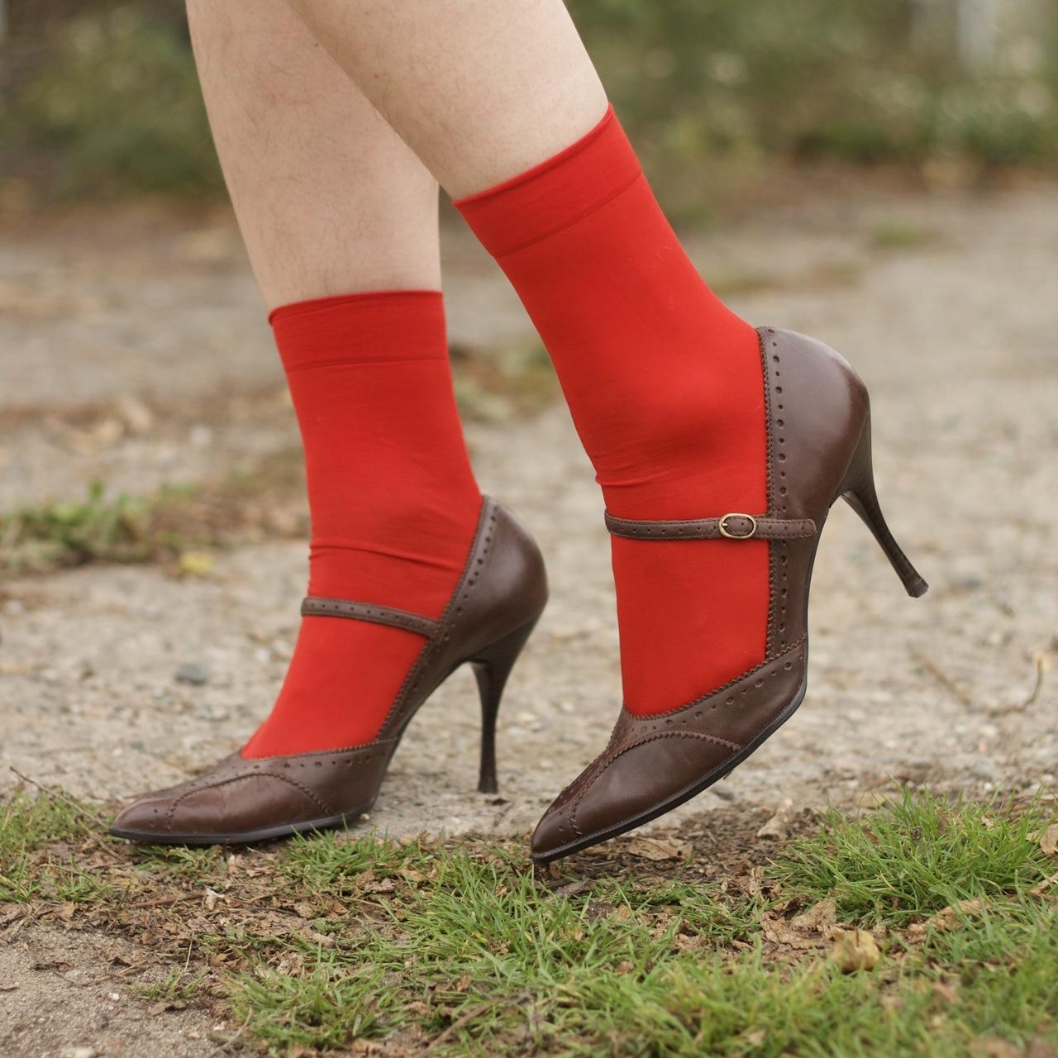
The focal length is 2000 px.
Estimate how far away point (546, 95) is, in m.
0.772
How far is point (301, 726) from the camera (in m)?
0.905
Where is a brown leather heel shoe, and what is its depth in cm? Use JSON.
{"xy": [790, 536], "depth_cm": 82.4}
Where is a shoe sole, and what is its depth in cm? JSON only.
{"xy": [711, 774], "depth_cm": 81.6}
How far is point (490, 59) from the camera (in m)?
0.759
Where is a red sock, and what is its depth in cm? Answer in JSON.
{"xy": [646, 402], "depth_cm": 81.0}
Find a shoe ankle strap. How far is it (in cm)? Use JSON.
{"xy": [714, 528], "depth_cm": 81.9}
